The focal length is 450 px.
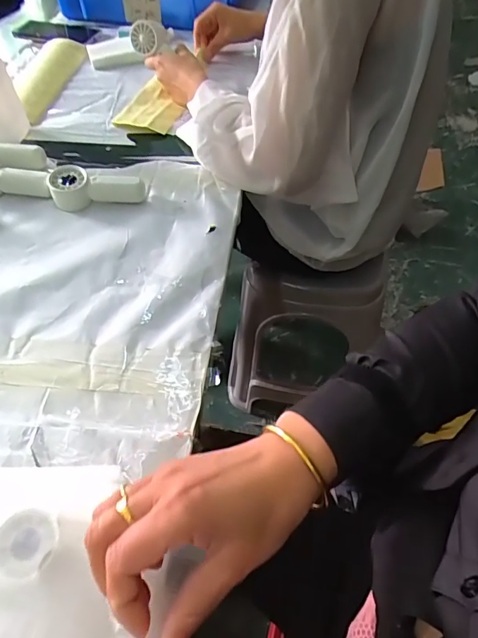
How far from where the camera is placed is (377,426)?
0.31 m

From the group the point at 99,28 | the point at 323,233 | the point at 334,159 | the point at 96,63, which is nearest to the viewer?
the point at 334,159

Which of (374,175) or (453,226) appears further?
(453,226)

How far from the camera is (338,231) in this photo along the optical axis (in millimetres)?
705

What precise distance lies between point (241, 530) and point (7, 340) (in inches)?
11.97

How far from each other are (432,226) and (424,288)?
0.799ft

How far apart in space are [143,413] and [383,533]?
0.21 m

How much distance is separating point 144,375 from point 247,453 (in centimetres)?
16.0

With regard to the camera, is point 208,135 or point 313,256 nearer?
point 208,135

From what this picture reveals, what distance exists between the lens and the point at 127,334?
43.5cm

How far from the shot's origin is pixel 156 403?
392mm

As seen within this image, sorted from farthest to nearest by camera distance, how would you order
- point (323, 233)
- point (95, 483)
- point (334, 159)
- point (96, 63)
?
point (96, 63) → point (323, 233) → point (334, 159) → point (95, 483)

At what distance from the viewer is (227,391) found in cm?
124.2

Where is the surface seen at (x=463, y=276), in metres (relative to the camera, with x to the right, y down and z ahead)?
(0.701, -0.133, 1.404)

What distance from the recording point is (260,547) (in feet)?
0.84

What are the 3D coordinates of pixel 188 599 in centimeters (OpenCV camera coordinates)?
(-2.7, 15.2, 24.4)

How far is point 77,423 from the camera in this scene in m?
0.38

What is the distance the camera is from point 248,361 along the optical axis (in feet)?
3.42

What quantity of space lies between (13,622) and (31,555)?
0.115 feet

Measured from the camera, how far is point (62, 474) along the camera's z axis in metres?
0.35

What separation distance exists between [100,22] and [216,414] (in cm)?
90.8

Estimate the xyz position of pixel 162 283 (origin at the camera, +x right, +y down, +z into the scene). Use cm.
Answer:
(-8.1, -3.8, 47.5)

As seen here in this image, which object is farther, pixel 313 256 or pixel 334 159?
pixel 313 256
